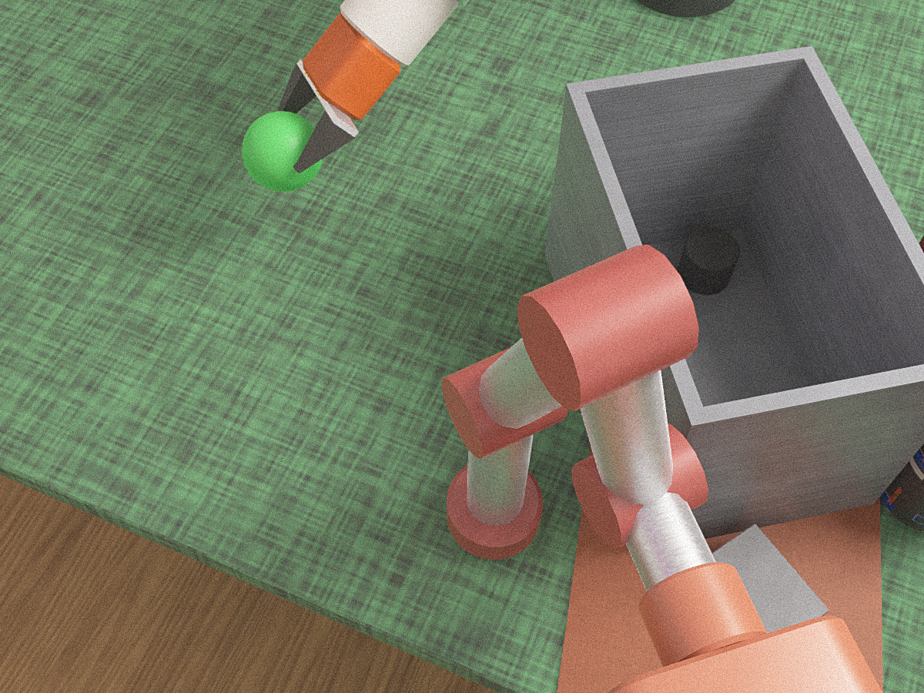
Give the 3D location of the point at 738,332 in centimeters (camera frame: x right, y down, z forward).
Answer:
(24.7, -1.3, 97.9)

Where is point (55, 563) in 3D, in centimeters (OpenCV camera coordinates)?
(-55.5, 29.5, 149.3)

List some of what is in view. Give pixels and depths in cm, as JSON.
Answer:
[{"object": "ball", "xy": [278, 151], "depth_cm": 88.8}]

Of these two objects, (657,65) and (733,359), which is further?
(657,65)

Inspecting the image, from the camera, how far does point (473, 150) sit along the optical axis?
1094mm

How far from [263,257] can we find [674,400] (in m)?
0.465

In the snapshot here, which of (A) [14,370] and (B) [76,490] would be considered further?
(A) [14,370]

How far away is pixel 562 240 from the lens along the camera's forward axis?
94.4cm

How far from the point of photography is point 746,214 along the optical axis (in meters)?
1.020

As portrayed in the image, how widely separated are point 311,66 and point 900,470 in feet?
1.853

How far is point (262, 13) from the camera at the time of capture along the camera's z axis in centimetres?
119.4

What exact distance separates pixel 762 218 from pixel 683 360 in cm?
32.8

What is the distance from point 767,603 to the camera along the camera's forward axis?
81.2cm

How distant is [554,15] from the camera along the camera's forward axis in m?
1.197

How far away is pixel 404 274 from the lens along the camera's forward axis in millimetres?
1015

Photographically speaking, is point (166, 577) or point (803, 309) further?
point (166, 577)

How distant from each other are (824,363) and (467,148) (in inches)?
16.04

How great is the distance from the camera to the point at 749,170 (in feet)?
3.161
